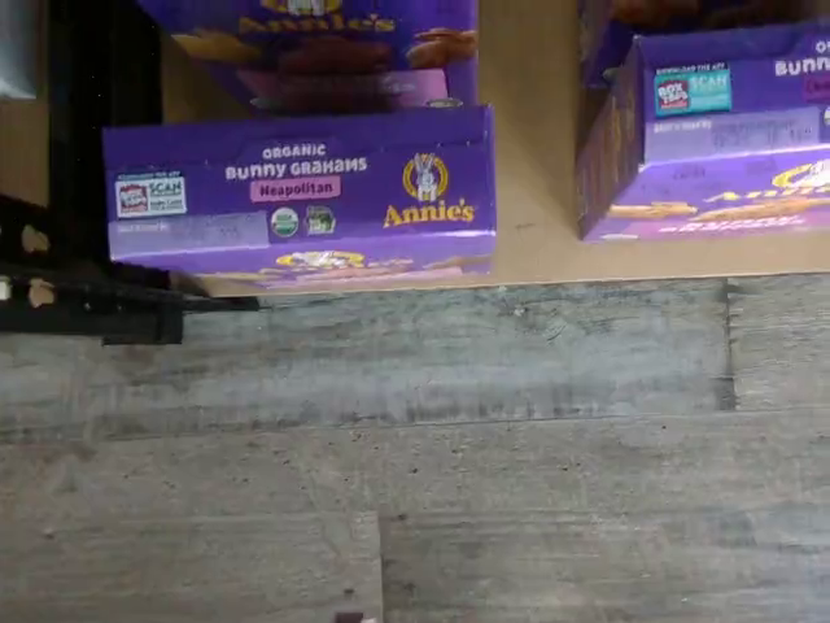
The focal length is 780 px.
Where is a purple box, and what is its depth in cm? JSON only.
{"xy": [289, 201], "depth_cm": 27.1}
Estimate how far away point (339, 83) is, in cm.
40.5
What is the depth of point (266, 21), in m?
0.33
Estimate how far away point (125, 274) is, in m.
0.43
